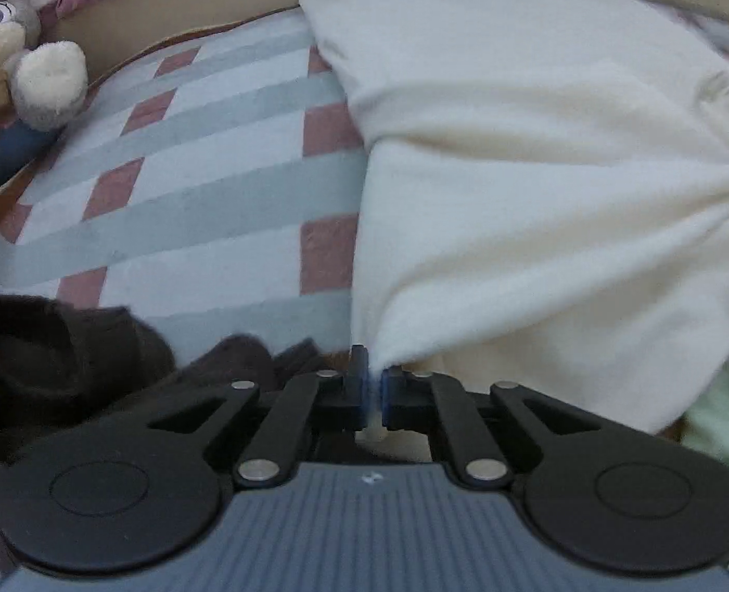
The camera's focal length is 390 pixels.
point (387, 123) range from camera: 0.252 m
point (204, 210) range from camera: 0.274 m
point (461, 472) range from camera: 0.063 m
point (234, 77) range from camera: 0.375 m
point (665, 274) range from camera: 0.169 m
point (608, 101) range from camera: 0.236 m
